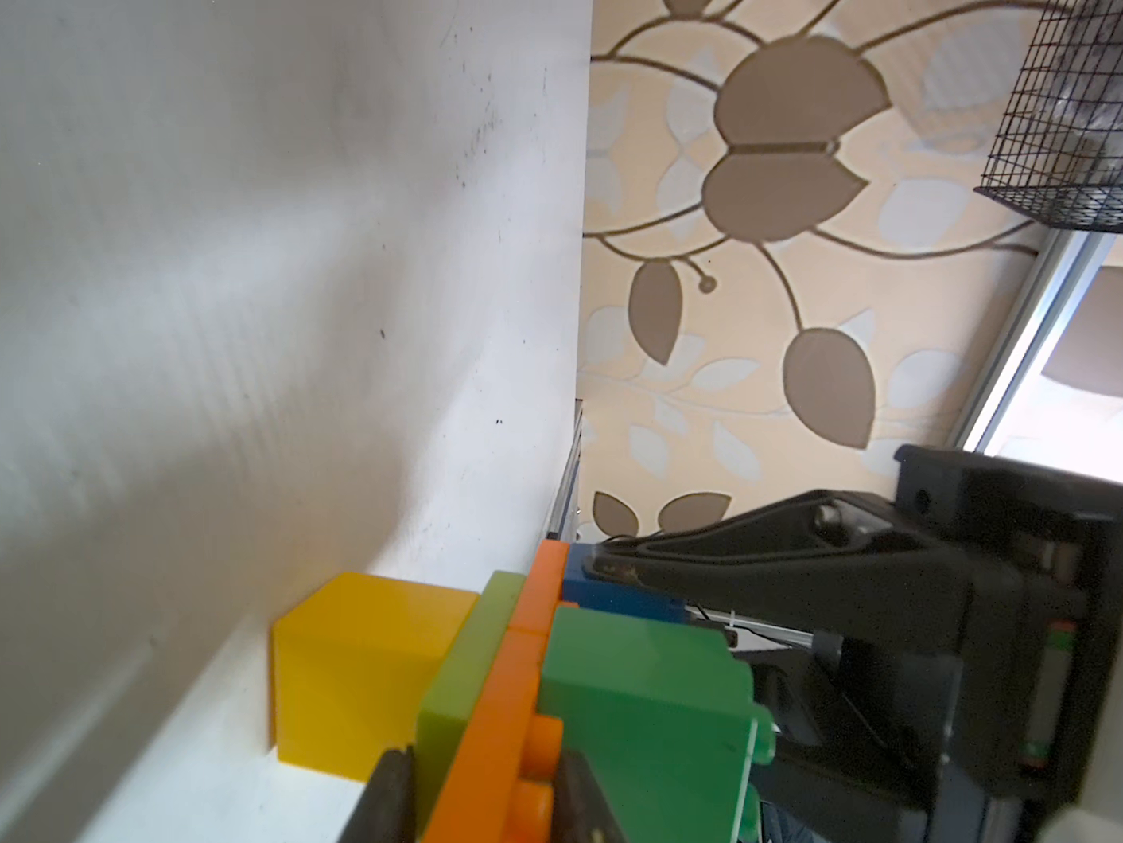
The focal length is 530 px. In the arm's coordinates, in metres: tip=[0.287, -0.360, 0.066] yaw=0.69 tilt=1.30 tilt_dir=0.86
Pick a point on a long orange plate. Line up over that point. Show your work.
Long orange plate: at (488, 744)
Where the gripper would land: (240, 720)
Error right in the image: about -0.009 m (as if seen from straight overhead; perspective puts the point's pixel right of the landing spot)
Error up in the image: about 0.017 m (as if seen from straight overhead; perspective puts the point's pixel below the landing spot)
Image right, in the arm's axes = (cos(yaw), sin(yaw)) = (cos(0.69), sin(0.69)) = (0.771, 0.637)
Image up, in the arm's axes = (-sin(yaw), cos(yaw)) = (-0.637, 0.771)
Move = error right * image right + error up * image up = -0.009 * (0.771, 0.637) + 0.017 * (-0.637, 0.771) = (-0.018, 0.007) m
Target = tip + move = (0.287, -0.360) + (-0.018, 0.007) = (0.269, -0.353) m
Length of the move = sqrt((-0.018)^2 + 0.007^2) = 0.019 m
Already lined up (within 0.02 m)? 0.019 < 0.02, so yes
